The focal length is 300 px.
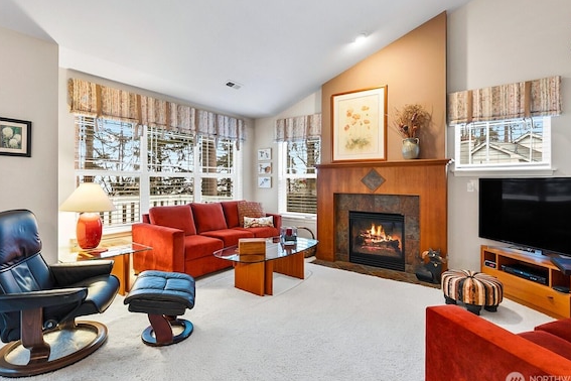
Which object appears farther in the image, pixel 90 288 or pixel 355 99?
pixel 355 99

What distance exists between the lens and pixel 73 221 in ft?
11.0

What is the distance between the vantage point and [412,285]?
3.56 meters

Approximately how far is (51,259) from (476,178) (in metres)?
4.64

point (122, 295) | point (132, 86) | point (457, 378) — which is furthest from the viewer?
point (132, 86)

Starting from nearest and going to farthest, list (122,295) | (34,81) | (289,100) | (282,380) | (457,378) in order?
(457,378) → (282,380) → (34,81) → (122,295) → (289,100)

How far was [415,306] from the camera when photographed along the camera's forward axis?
2.93 metres

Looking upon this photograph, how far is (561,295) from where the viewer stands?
264 centimetres

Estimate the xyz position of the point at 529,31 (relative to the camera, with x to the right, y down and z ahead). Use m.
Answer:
(2.70, -1.76, 3.32)

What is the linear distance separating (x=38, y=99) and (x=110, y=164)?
132 cm

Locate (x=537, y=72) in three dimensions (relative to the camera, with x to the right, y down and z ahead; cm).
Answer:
(275, -130, 330)

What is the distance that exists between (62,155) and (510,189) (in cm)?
494

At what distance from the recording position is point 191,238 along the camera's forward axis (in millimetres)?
3811

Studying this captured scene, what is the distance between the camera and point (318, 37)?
11.7ft

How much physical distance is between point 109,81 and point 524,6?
4968 millimetres

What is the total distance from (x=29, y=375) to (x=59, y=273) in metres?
0.73

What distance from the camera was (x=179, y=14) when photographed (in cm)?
275

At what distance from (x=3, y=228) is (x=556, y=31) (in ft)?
17.3

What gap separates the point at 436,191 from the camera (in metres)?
3.76

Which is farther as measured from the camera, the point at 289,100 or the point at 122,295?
the point at 289,100

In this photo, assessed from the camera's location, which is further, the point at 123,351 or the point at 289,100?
the point at 289,100

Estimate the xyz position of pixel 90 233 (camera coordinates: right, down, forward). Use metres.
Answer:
(-1.86, 0.40, 2.78)

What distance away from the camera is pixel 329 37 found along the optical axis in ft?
11.9
